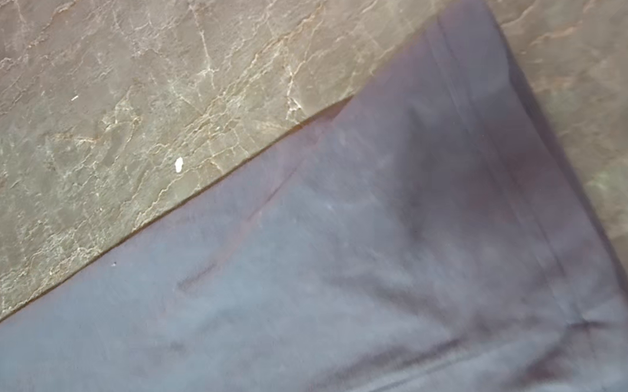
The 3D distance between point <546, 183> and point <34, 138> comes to 32.7 centimetres.
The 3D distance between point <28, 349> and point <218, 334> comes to 16.2 centimetres.
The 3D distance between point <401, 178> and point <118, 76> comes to 20.2 centimetres.
